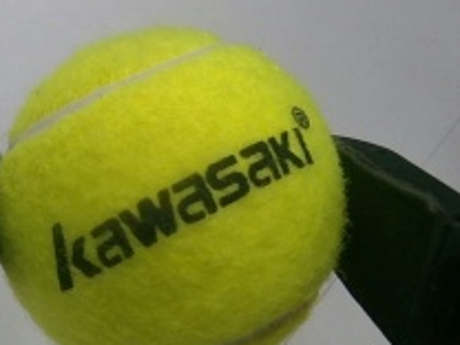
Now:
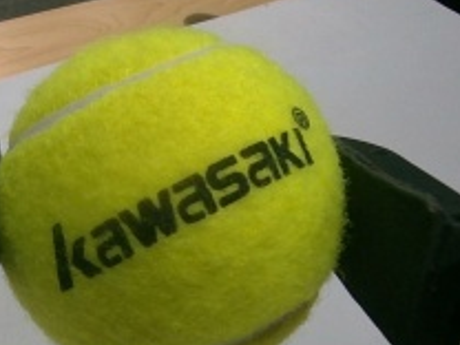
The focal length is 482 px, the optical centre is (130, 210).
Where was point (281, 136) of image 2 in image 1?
on the gripper
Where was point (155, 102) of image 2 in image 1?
moved
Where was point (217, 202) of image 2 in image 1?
moved
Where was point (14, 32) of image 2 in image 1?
out of view
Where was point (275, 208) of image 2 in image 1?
moved
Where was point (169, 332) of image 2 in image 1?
moved
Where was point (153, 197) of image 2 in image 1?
moved
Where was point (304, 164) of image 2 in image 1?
on the gripper
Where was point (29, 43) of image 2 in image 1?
out of view
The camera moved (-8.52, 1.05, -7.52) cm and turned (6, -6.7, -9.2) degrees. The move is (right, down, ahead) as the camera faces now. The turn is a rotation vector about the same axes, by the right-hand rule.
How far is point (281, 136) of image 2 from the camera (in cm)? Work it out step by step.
Match in image 1: it moves with the camera, so can't triangulate
Estimated depth ~ 8.1 cm
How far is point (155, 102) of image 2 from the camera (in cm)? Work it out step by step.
Match in image 1: it moved, so can't triangulate
Estimated depth ~ 7.9 cm
